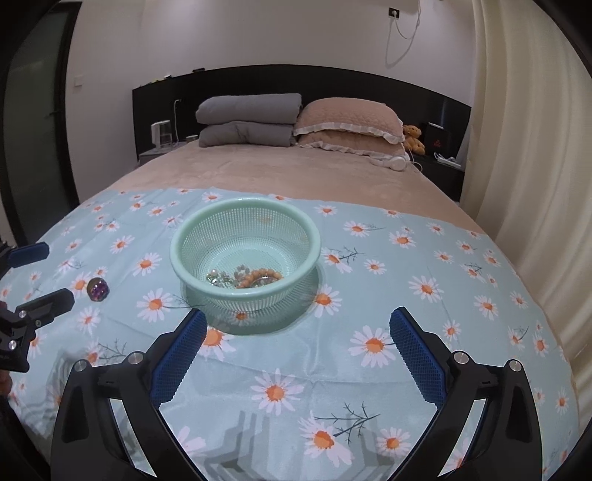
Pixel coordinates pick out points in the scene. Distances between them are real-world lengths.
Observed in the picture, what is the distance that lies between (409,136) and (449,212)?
1.031 meters

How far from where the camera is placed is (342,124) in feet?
3.791

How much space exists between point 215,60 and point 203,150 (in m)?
0.955

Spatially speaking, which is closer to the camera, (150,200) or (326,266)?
(326,266)

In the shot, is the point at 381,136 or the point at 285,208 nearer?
the point at 285,208

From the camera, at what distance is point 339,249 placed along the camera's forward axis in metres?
0.422

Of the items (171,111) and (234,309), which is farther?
(171,111)

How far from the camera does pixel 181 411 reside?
0.172 meters

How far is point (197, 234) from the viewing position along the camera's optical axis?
343mm

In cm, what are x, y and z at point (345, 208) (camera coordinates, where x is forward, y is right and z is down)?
(56.2, 12.8, -9.5)

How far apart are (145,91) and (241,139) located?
1.340 metres

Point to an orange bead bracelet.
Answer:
[263, 277]

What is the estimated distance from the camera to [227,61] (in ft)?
4.241

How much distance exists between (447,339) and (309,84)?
1690mm

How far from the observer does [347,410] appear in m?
0.193

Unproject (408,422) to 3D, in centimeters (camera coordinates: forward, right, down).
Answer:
(17.0, 12.4, 19.3)

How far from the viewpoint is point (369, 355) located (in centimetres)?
24.3

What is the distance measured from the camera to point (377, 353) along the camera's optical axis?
0.803ft
